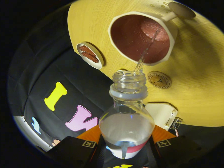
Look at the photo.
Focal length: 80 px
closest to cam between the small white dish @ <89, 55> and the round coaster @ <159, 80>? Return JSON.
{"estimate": "round coaster"}
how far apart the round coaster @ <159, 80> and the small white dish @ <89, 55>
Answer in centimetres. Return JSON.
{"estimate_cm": 38.2}
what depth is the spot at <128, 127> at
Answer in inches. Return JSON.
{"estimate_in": 2.7}
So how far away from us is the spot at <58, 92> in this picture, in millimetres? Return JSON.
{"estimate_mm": 656}
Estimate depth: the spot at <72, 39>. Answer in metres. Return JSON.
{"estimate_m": 0.414}
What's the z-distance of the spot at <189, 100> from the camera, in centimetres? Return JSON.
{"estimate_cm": 21.3}
